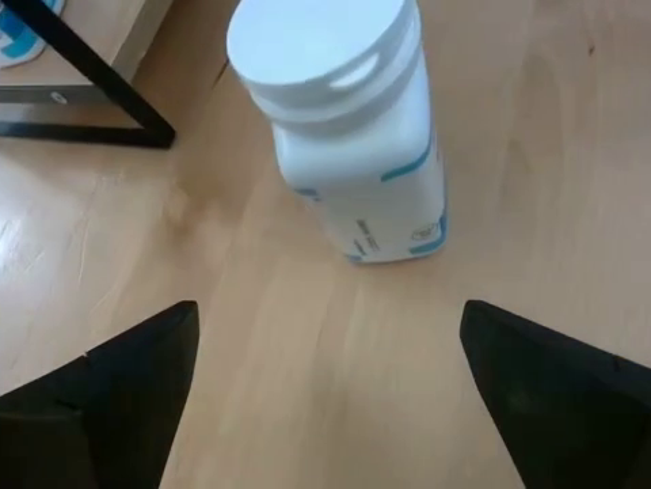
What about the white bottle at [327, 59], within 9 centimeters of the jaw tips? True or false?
True
